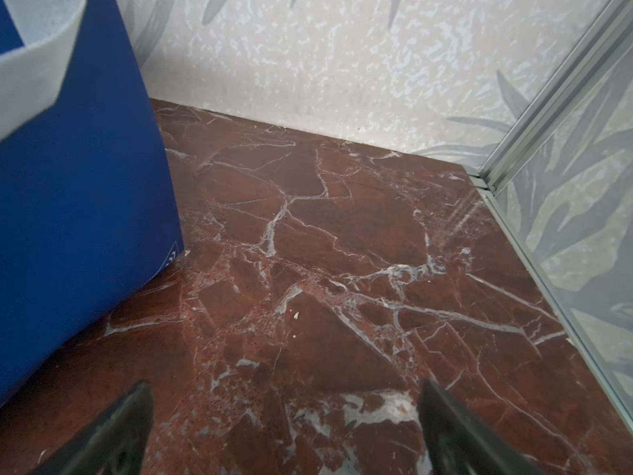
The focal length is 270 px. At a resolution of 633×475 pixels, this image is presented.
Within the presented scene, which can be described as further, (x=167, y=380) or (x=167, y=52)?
(x=167, y=52)

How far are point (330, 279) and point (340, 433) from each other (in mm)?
105

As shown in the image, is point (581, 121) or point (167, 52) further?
point (581, 121)

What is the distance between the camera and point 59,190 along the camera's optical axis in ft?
0.322

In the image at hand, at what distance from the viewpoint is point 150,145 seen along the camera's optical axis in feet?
0.445

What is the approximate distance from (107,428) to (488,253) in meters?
0.351

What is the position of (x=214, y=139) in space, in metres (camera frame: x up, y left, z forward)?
(0.116, 0.131, 0.326)

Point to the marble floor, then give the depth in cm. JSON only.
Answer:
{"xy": [324, 246], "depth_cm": 25.8}

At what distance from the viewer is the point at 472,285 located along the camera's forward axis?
27.9 centimetres

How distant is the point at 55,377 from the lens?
0.136 m

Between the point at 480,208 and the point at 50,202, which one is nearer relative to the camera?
the point at 50,202

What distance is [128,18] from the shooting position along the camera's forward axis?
1.069 ft

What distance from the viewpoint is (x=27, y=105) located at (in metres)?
0.079

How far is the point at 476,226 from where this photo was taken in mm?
346

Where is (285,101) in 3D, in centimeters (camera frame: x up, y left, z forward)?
(19.4, 4.9, 40.7)

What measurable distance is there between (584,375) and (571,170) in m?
0.264

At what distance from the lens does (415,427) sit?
0.589 feet

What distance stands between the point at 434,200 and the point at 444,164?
10.1 centimetres
